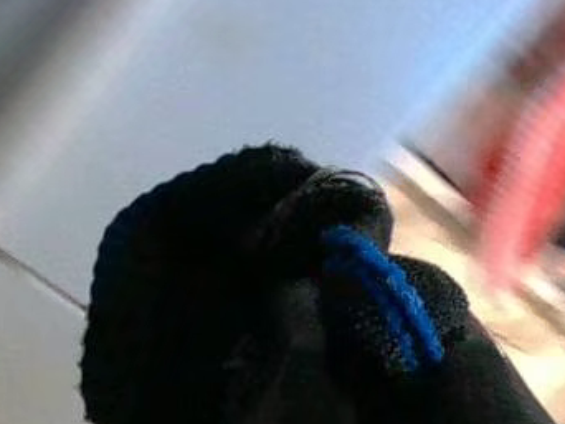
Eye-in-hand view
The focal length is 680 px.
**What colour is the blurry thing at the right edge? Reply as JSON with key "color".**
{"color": "red"}

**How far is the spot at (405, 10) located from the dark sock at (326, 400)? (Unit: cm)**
~26 cm

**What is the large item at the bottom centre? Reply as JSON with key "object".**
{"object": "dark rolled sock"}

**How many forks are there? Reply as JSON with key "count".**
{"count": 0}

